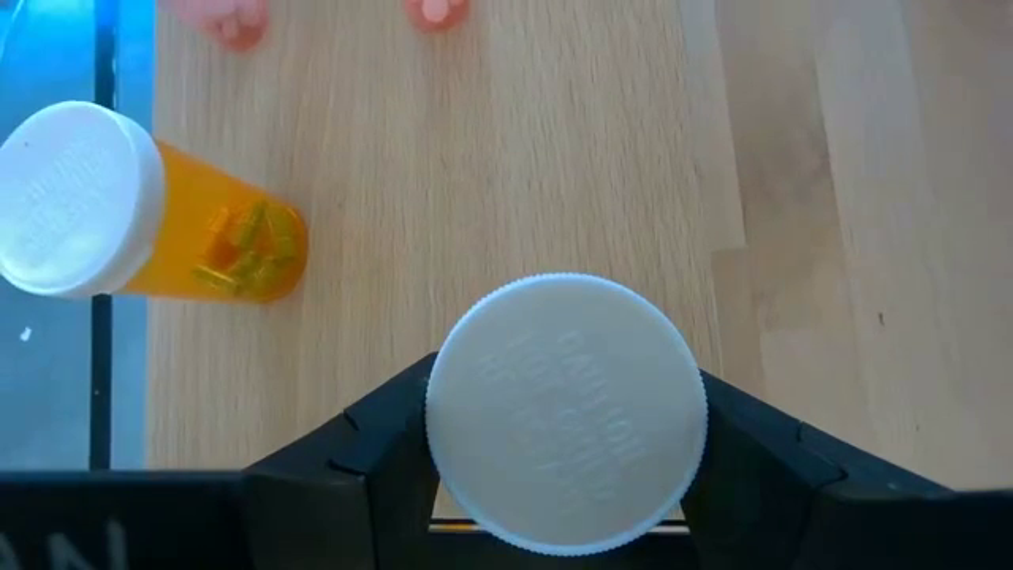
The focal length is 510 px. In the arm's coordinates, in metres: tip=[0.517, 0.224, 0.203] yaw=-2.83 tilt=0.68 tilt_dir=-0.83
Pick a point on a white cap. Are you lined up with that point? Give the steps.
White cap: at (83, 171)
Spot straight below the gripper: (557, 380)
Offset right in the image: about -0.108 m
Offset up in the image: about 0.050 m
Image right, in the arm's axes = (cos(yaw), sin(yaw)) = (cos(-2.83), sin(-2.83)) = (-0.952, -0.307)
Image up, in the arm's axes = (-sin(yaw), cos(yaw)) = (0.307, -0.952)
Move = offset right * image right + offset up * image up = -0.108 * (-0.952, -0.307) + 0.050 * (0.307, -0.952) = (0.118, -0.014) m
New position = tip + move = (0.517, 0.224) + (0.118, -0.014) = (0.635, 0.210) m
Length of the move = sqrt(0.118^2 + (-0.014)^2) = 0.119 m
Lined up (within 0.02 m)? 0.119 >= 0.02, so no
